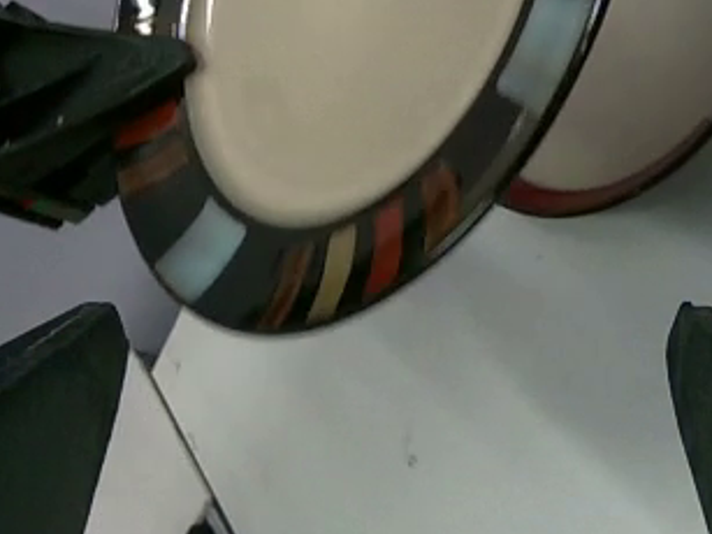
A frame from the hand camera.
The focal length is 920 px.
[request] Determine whether pixel (676, 140) is located at a distance greater than 60 centimetres from the camera. (yes/no)
[reply] No.
[request] camera distance: pixel (105, 286) less than pixel (75, 335)? (yes/no)
[reply] No.
[request] Quick one: depth of pixel (576, 481)? Tell me briefly.
[reply] 41.0 centimetres, roughly.
